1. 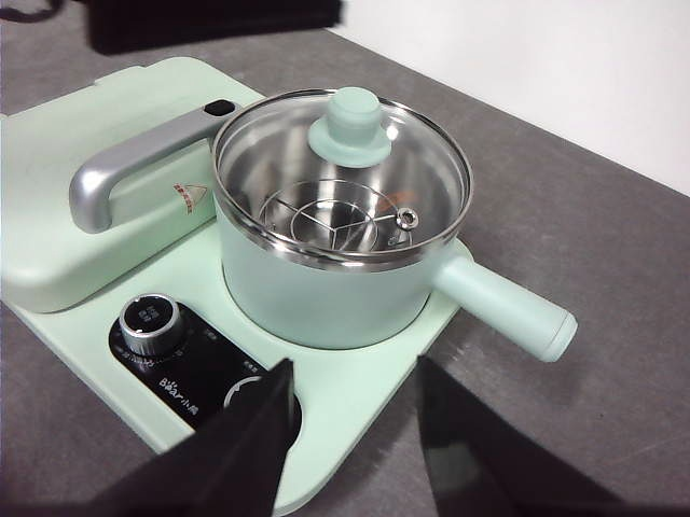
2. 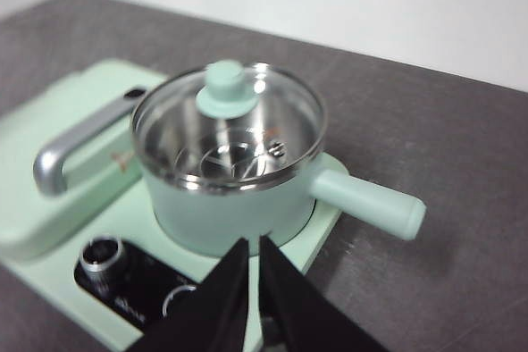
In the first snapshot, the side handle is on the left.
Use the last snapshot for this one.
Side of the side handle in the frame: right.
